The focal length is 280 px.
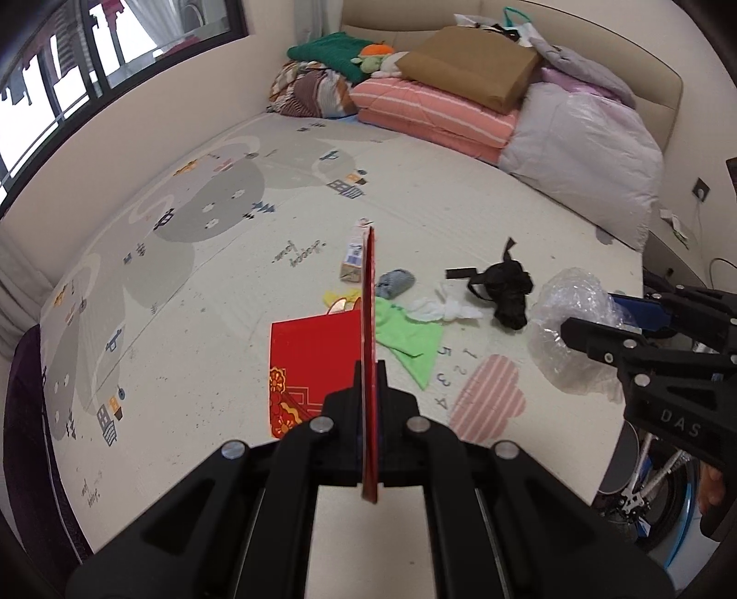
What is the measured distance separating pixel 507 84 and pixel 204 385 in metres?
0.990

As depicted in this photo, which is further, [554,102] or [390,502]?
[554,102]

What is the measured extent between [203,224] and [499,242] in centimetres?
74.6

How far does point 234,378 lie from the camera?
0.425 meters

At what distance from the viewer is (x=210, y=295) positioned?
0.514 meters

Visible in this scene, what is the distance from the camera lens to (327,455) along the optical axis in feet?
0.234

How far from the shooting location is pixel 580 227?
58.2cm

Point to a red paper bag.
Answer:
(313, 363)

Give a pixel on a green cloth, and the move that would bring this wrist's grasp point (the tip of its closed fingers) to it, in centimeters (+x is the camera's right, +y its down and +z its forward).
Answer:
[409,336], offset (6.4, 2.5, 32.3)

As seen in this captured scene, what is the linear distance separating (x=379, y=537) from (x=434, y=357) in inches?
11.47

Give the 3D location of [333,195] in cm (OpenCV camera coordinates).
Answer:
(-9.0, -25.4, 65.7)

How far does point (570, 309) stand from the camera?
13.0cm

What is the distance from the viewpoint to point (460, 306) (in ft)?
1.507

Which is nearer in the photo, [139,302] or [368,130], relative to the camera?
[139,302]

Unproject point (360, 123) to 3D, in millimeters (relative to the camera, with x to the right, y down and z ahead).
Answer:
(-38, -675, 936)

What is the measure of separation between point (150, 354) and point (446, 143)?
0.982 meters

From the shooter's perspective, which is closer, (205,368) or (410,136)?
(205,368)

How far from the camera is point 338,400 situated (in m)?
0.094

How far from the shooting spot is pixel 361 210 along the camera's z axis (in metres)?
0.623
